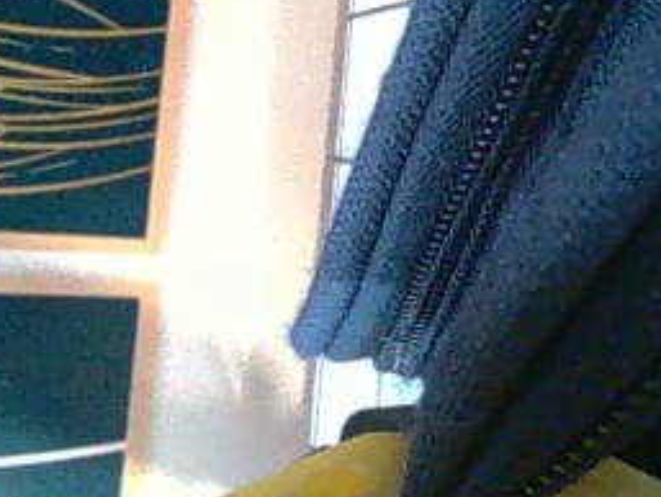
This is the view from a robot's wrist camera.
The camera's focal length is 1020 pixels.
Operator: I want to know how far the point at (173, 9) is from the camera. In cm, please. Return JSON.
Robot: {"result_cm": 74.3}
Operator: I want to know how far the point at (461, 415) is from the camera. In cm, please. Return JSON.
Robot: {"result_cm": 7.2}
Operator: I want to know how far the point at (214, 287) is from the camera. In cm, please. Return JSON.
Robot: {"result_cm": 77.9}
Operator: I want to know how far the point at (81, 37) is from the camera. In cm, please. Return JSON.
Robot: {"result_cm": 72.5}
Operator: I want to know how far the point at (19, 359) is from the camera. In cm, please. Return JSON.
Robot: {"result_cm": 74.0}
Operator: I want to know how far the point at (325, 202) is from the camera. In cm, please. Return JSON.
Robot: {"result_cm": 75.8}
